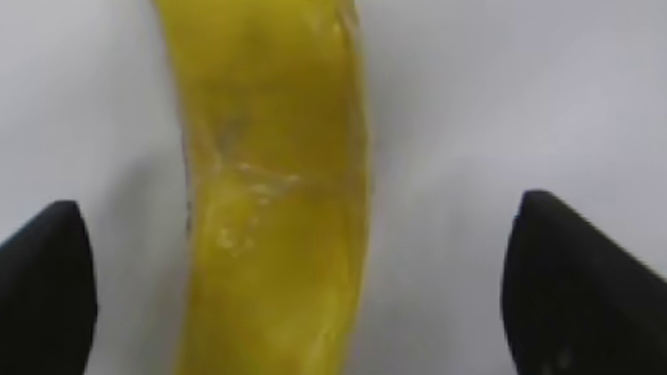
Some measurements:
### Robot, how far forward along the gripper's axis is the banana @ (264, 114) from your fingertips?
Approximately 0.015 m

